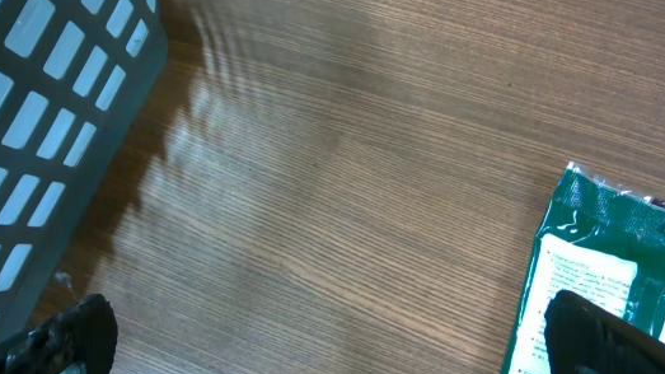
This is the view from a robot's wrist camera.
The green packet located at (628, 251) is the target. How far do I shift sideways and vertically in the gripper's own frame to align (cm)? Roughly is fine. right 17 cm; down 7 cm
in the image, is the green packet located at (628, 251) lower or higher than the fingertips higher
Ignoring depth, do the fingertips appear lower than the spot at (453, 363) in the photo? no
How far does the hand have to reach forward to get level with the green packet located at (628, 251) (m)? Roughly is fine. 0.12 m
